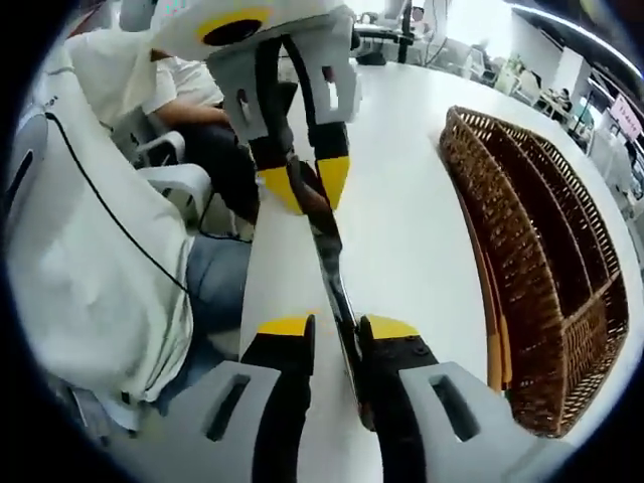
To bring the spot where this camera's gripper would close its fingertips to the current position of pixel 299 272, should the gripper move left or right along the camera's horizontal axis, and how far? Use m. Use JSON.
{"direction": "left", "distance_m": 0.034}

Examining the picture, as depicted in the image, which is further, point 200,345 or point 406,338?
point 200,345

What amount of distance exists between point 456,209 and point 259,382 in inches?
7.59

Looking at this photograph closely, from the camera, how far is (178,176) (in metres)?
0.366

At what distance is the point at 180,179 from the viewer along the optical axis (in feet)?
1.190

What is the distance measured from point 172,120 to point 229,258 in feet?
1.863

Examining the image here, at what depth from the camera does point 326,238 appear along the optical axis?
15.4 cm

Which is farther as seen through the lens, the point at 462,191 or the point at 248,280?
the point at 462,191

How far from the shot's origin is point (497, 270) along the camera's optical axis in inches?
5.10

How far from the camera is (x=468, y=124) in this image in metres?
0.216

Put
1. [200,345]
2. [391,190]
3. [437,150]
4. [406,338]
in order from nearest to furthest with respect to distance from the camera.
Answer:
[406,338] → [391,190] → [437,150] → [200,345]

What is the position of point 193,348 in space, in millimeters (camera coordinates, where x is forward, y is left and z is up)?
(274, 252, -224)

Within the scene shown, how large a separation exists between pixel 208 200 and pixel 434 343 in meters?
0.498

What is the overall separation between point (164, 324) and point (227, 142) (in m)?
0.536

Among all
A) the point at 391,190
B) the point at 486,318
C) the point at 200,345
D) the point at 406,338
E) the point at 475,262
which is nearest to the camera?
the point at 406,338

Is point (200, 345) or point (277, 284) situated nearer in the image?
point (277, 284)

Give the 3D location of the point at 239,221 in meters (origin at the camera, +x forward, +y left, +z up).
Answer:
(0.960, 0.450, 0.014)

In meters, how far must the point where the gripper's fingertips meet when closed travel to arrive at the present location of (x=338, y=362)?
0.034

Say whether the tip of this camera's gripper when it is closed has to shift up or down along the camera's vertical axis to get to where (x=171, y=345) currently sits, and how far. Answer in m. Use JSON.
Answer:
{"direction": "down", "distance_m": 0.132}

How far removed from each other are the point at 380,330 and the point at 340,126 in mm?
109

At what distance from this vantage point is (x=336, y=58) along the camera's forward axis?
0.287 feet

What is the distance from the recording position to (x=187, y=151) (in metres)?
0.551

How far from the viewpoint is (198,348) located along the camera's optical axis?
283 millimetres

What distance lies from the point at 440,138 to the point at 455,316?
0.679ft

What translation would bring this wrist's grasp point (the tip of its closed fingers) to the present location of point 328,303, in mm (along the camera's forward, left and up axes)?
(0, 14, 6)

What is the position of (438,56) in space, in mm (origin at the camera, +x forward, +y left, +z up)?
(1813, -1315, 2112)

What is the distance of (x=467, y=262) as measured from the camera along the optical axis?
14.2 cm
